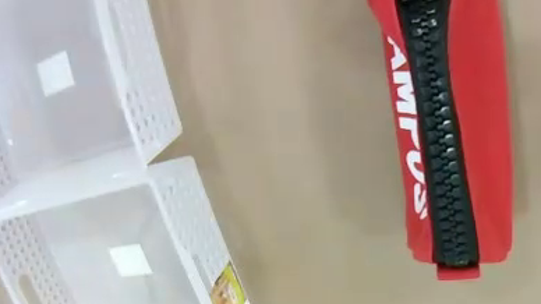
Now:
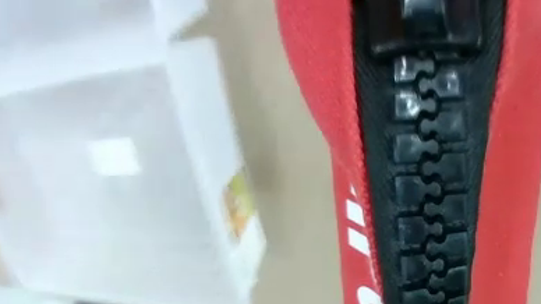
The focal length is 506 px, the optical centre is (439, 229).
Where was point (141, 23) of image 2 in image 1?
[128, 149]
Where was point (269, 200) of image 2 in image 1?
[257, 291]
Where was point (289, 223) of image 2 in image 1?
out of view
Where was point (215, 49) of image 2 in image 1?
[195, 165]
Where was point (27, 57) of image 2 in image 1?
[45, 181]
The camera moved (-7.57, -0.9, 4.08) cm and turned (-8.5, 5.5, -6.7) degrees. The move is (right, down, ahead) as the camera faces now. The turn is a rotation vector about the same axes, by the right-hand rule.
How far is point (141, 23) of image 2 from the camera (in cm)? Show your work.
Same point in image 1: (128, 149)
Lens distortion: too large to triangulate
Depth by eye ≈ 30.3 cm
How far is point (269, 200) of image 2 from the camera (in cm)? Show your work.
Same point in image 1: (257, 291)
Lens distortion: too large to triangulate
Depth by eye ≈ 39.7 cm
